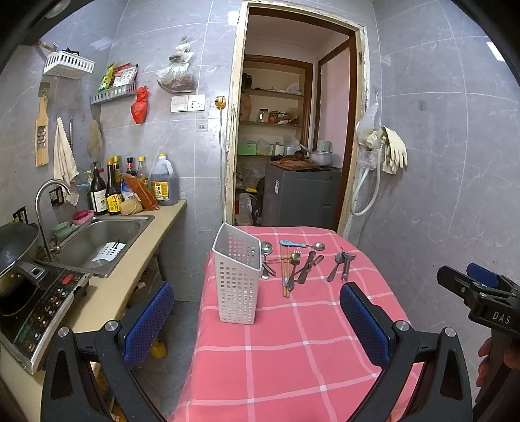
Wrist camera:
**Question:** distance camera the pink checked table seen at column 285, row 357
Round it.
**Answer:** 28 cm.

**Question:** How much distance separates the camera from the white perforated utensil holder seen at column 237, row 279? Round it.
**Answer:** 31 cm.

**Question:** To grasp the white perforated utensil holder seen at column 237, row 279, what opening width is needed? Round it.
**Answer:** 8 cm.

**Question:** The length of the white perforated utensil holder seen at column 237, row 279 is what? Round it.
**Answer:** 20 cm.

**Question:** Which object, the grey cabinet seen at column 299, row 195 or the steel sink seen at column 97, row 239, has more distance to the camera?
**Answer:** The grey cabinet.

